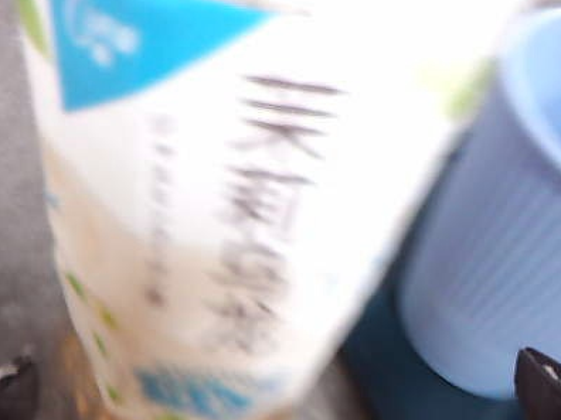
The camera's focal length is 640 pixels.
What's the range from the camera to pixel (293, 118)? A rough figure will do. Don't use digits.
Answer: seven centimetres
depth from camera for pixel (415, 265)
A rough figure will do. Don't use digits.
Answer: twenty-one centimetres
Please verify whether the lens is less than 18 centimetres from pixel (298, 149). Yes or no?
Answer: yes
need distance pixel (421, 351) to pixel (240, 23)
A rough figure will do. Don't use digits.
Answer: eighteen centimetres
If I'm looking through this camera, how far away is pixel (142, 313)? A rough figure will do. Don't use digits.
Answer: eleven centimetres
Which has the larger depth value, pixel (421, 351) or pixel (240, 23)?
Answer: pixel (421, 351)
